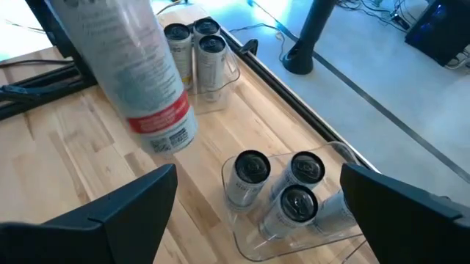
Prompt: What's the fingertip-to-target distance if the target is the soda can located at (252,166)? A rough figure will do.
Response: 0.25 meters

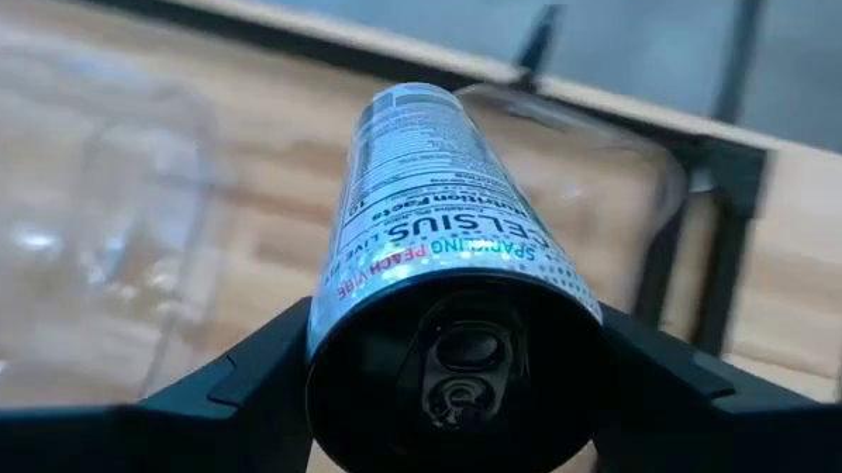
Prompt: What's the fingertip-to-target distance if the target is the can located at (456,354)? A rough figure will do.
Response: 0.03 meters

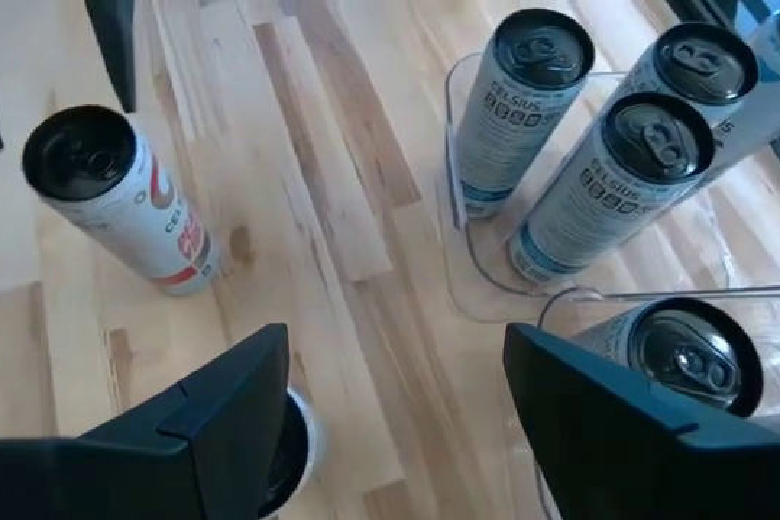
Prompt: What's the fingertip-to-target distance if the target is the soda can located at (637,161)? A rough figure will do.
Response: 0.18 meters

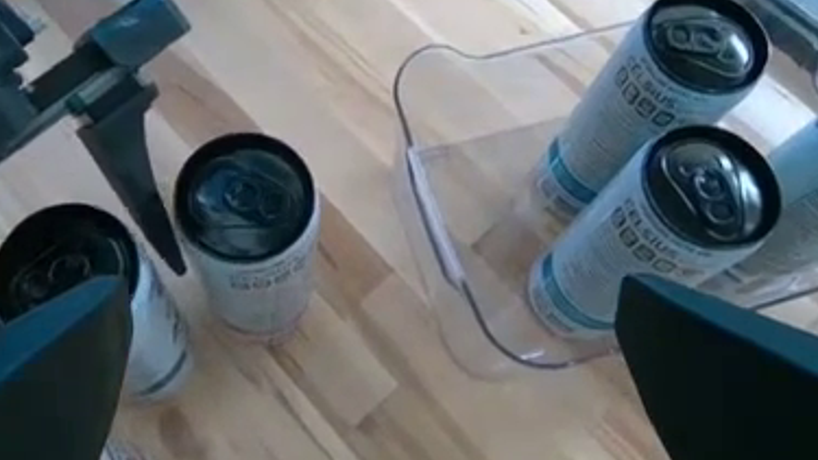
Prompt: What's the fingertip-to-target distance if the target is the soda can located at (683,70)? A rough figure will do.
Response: 0.25 meters

